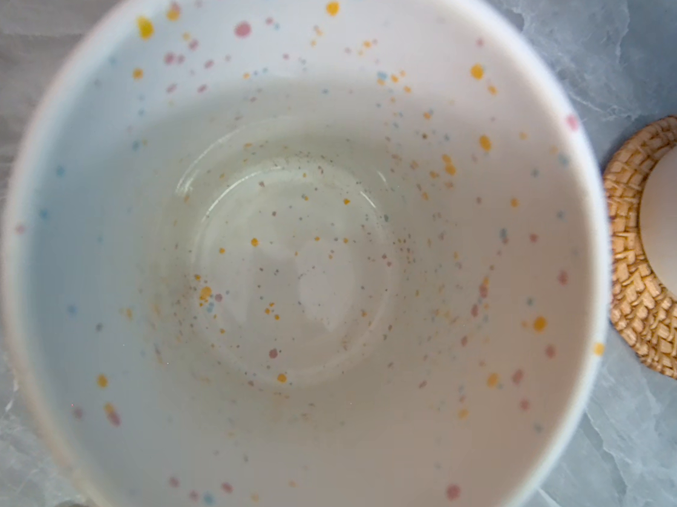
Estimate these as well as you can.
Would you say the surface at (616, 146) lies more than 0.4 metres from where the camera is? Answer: nope
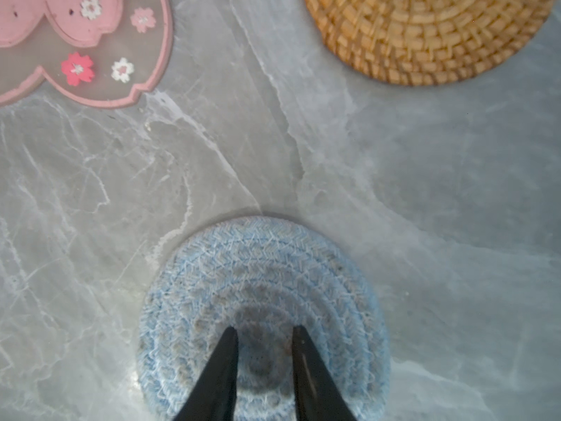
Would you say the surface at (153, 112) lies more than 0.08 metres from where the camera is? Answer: yep
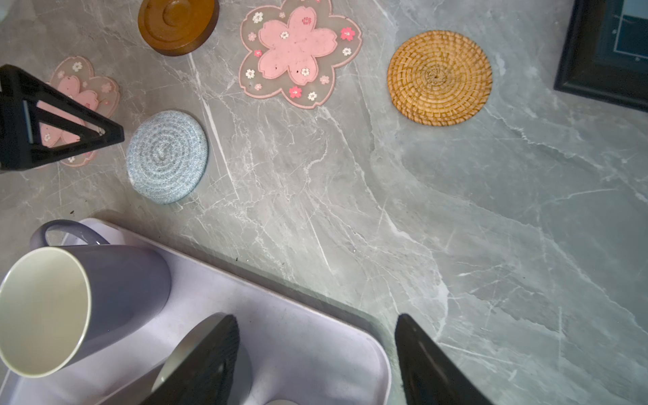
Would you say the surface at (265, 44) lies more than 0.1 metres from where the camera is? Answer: yep
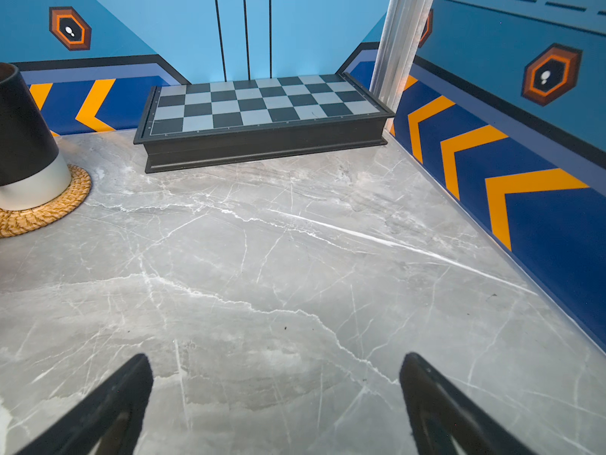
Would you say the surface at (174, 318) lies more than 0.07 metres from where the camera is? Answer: yep
